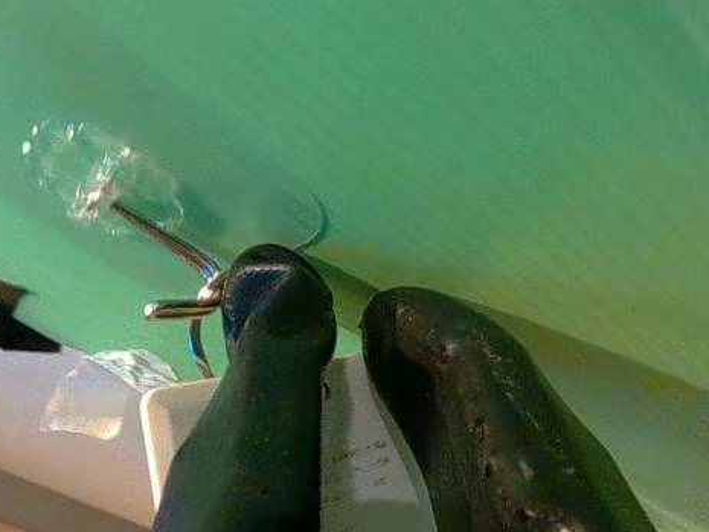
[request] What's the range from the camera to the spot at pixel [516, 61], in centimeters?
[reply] 6.7cm
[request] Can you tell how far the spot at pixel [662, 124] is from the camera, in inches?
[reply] 2.6in
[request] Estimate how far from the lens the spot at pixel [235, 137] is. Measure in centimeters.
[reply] 8.9cm
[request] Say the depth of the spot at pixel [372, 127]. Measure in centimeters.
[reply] 7.9cm
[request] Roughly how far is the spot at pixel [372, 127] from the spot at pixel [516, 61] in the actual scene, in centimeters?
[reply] 2.0cm
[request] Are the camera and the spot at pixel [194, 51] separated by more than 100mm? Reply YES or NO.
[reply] NO
